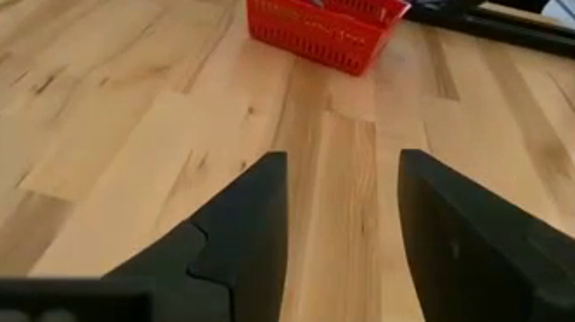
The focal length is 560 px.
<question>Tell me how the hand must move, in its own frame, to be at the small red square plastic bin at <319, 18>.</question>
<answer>0.009 m right, 0.072 m down and 0.426 m forward</answer>
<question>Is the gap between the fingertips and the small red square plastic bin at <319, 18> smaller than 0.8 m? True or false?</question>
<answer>true</answer>
